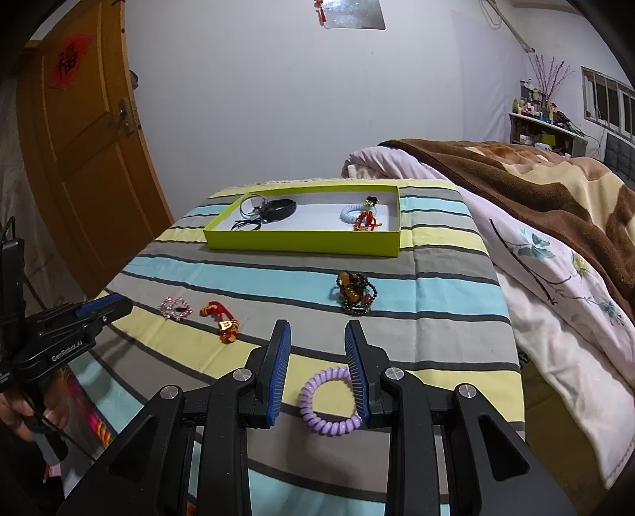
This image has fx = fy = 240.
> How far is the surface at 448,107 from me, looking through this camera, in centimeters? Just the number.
126.7
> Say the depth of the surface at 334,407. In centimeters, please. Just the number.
15.2
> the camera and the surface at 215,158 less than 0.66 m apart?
Nope
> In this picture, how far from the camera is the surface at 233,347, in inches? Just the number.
8.2
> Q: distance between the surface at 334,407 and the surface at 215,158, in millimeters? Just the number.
1396
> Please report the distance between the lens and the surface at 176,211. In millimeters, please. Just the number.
1316
